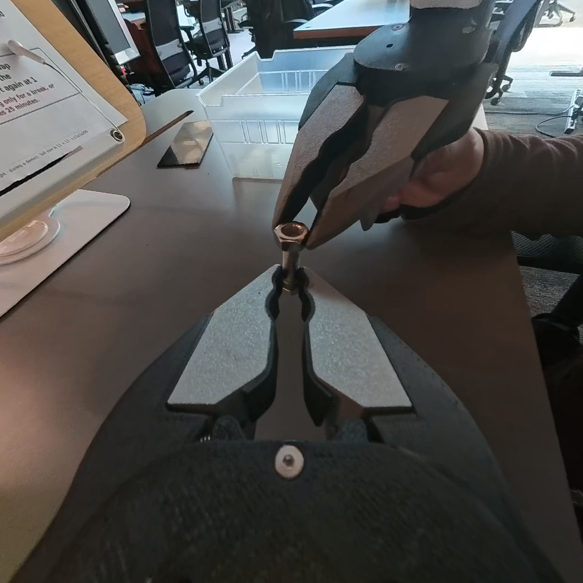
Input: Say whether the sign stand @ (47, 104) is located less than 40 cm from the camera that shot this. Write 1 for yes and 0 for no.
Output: 1
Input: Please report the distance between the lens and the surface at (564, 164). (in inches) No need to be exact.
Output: 8 in
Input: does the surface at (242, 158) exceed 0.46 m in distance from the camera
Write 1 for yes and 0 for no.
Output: 0
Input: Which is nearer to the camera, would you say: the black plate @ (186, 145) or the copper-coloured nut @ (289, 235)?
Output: The copper-coloured nut
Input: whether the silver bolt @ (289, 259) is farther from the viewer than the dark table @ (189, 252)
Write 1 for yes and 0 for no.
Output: 0
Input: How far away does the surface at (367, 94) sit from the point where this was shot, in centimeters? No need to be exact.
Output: 15 cm
